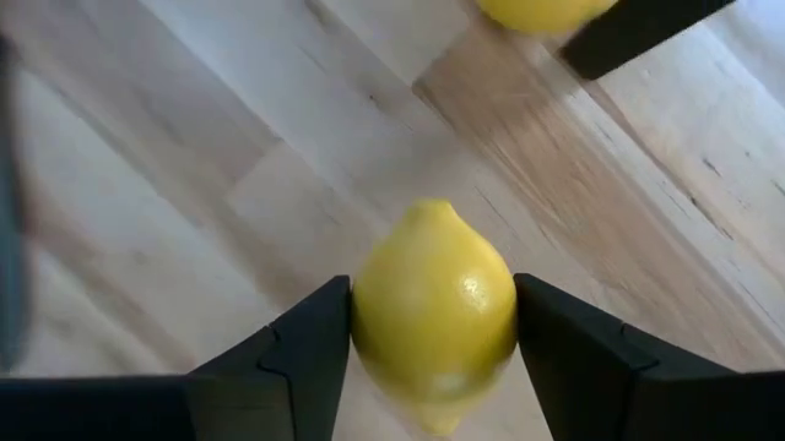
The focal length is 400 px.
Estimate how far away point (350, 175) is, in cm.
14.1
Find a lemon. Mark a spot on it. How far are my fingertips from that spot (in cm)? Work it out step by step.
Where the fingertips would meet: at (440, 290), depth ≈ 10.9 cm
Lemon: at (432, 311), depth ≈ 9.2 cm
Forward = object depth - fingertip depth = 9.2 - 10.9 = -1.7 cm
Right of the fingertips ≈ -0.3 cm
Down from the fingertips ≈ 0.2 cm
Straight-line distance = sqrt(forward^2 + right^2 + down^2) = sqrt((-1.7)^2 + (-0.3)^2 + 0.2^2) = 1.7 cm
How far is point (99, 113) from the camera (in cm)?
13.8
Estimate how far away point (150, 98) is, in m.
0.14
